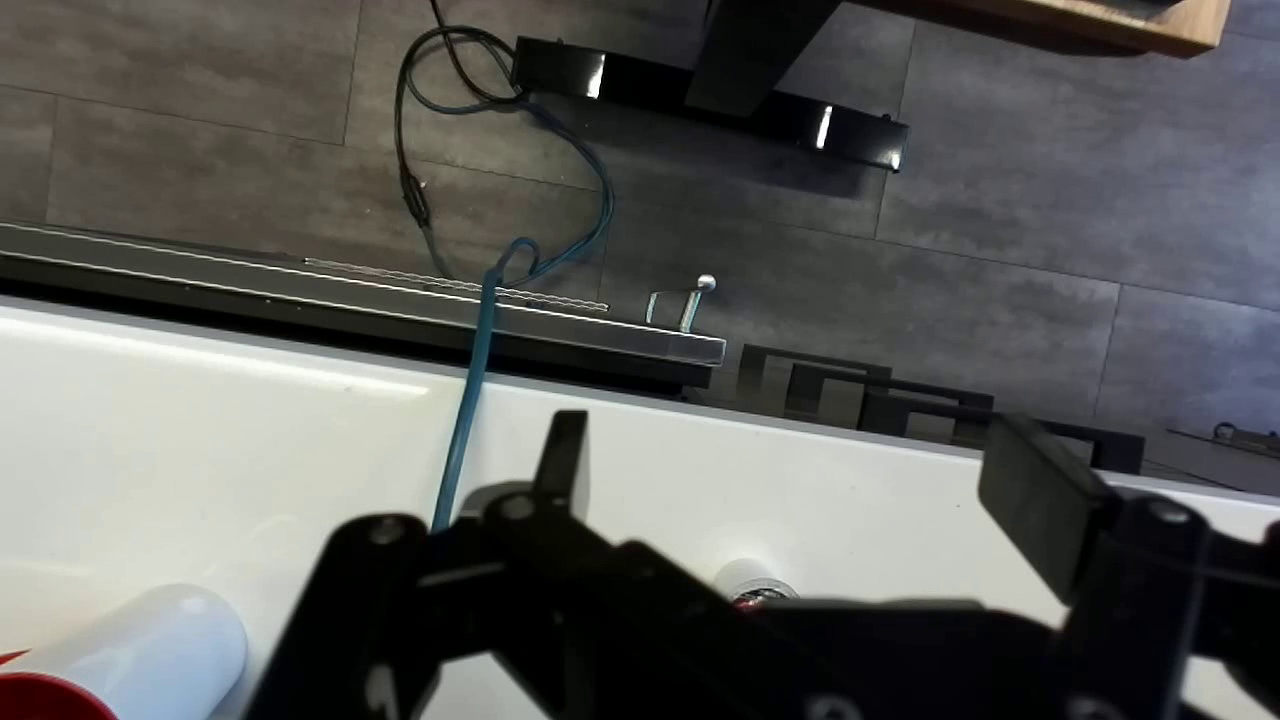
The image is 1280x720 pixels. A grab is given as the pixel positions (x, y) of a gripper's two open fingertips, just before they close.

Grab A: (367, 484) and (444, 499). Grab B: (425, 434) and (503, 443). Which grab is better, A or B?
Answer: B

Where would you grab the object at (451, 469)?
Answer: [[439, 428], [492, 437]]

